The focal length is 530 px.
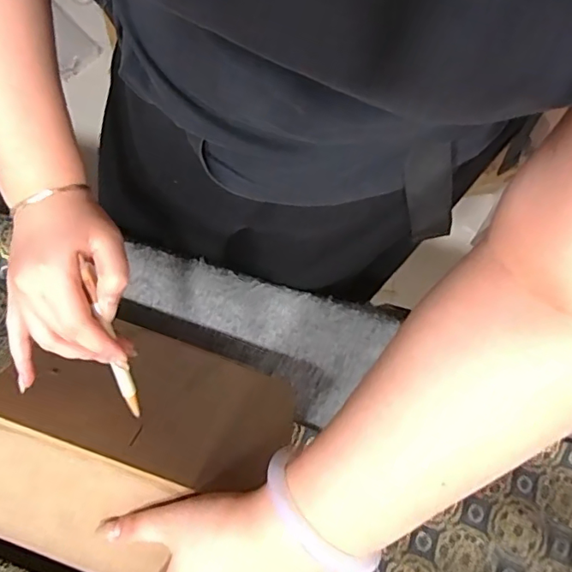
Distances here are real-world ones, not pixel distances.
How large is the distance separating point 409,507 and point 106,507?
223mm

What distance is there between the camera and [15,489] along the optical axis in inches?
15.92

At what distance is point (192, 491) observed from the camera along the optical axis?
0.398 metres

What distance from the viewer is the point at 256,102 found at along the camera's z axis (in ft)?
0.999

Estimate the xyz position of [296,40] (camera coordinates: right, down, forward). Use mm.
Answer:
(4, -105, 220)

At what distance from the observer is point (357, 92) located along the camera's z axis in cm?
23.9

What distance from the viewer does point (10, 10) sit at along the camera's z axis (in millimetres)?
328

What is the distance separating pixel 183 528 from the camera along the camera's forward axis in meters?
0.373

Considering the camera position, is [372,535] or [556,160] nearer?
[556,160]

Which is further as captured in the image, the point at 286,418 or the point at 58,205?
the point at 286,418

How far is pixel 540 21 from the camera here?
7.13 inches

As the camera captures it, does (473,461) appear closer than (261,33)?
No

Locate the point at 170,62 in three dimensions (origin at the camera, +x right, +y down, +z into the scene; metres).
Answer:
(-0.071, -0.138, 0.310)

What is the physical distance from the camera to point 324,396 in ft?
2.153

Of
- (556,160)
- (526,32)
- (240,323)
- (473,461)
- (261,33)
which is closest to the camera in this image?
(526,32)

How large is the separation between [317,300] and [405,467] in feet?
1.263

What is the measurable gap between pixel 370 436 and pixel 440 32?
211 millimetres

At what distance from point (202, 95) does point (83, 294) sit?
0.532ft

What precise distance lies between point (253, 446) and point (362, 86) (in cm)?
32.7

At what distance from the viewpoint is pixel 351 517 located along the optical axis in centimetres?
32.7

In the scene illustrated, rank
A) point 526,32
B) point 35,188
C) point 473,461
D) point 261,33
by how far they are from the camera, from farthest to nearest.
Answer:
point 35,188
point 473,461
point 261,33
point 526,32

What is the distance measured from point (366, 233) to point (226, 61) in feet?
0.865

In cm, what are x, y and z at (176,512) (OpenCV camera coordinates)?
(-7.8, 15.6, 38.2)
